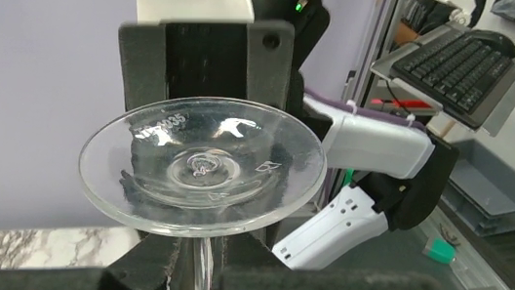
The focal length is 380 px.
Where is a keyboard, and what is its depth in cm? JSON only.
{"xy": [457, 65], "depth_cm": 62.1}
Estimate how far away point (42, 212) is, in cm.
74.3
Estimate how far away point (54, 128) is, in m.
0.642
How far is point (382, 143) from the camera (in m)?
0.391
